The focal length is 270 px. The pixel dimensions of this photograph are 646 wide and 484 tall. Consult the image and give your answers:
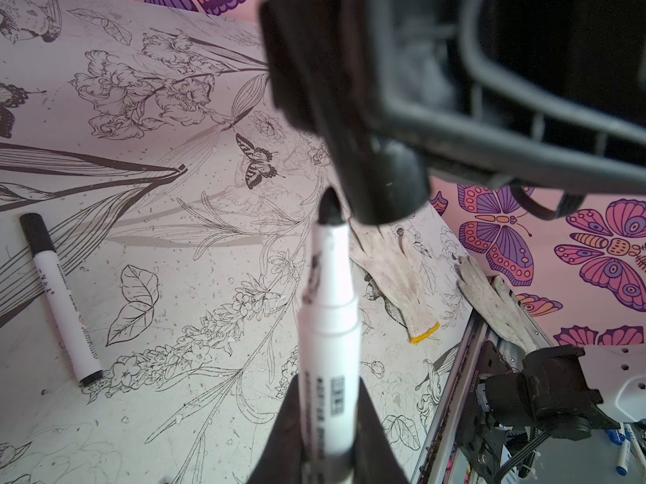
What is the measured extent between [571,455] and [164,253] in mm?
707

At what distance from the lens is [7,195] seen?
0.228 m

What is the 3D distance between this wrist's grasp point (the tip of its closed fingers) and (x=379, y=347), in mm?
294

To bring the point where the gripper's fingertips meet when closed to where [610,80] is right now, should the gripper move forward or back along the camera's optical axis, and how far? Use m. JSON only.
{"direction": "back", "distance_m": 0.043}

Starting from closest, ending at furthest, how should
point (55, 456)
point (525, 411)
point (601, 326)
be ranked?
point (55, 456)
point (525, 411)
point (601, 326)

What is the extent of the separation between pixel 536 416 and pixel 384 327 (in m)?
0.207

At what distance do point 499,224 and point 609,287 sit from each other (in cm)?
21.9

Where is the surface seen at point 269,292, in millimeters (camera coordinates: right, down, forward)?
(-62, 54, 316)

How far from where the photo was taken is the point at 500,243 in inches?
24.29

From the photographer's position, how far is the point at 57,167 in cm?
25.6

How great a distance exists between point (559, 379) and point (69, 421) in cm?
48.3

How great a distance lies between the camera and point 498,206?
59.2 cm

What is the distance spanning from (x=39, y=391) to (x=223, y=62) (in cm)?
46.1

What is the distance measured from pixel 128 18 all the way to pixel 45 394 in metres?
0.449

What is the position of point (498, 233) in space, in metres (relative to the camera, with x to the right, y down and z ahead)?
(0.396, -0.019, 0.612)

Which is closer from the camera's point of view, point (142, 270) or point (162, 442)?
point (162, 442)

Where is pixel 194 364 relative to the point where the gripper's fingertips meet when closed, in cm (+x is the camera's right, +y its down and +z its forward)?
(-11.5, 5.3, 15.2)

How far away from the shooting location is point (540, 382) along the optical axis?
0.343 m

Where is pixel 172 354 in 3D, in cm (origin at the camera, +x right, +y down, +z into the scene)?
(-13.2, 9.2, 24.2)

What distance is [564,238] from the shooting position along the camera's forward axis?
543 mm

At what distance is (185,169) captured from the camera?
1.071ft

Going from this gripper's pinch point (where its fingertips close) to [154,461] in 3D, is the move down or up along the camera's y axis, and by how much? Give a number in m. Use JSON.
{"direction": "down", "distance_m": 0.105}

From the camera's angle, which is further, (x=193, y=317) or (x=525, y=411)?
(x=525, y=411)

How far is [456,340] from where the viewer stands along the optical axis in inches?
18.02

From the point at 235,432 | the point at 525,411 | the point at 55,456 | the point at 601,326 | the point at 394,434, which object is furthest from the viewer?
the point at 601,326

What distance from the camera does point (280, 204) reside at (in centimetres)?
38.2

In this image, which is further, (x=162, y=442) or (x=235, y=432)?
(x=235, y=432)
